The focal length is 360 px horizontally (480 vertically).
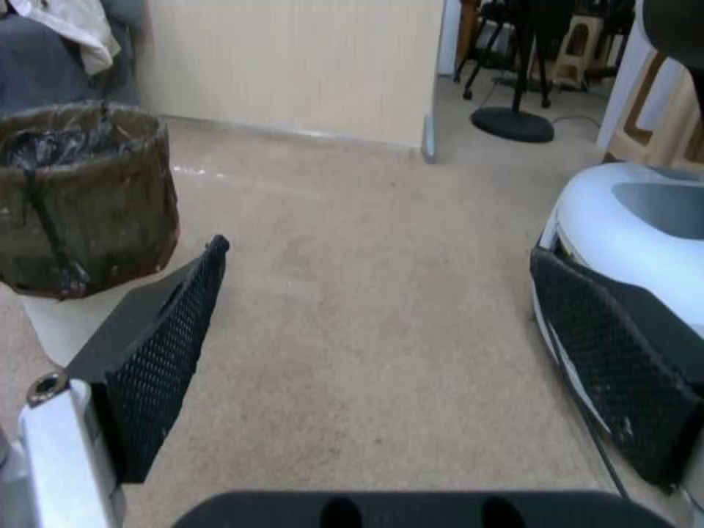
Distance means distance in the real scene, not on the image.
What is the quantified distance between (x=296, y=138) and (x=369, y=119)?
0.944ft

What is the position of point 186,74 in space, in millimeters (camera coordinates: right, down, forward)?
(-654, -550, 1385)

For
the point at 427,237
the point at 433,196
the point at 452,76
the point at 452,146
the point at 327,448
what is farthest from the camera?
the point at 452,76

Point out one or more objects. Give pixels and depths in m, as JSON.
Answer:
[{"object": "bin", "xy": [81, 205], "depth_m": 0.433}]

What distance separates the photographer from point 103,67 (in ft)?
3.730

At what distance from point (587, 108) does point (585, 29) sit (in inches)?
48.31

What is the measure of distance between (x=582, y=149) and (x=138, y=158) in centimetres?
178.5

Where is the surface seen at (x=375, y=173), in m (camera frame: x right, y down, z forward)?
(0.072, -0.223, 1.196)

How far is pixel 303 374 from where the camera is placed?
0.547 m

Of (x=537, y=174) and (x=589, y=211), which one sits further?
(x=537, y=174)

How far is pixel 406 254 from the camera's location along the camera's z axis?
2.755ft

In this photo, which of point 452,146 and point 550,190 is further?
point 452,146

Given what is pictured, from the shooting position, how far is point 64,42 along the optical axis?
104.6 cm

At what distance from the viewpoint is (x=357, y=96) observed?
1.372 metres

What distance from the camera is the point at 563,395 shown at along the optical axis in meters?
0.557

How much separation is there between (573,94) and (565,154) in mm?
1490

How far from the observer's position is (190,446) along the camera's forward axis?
0.445 metres

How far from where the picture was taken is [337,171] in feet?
3.873
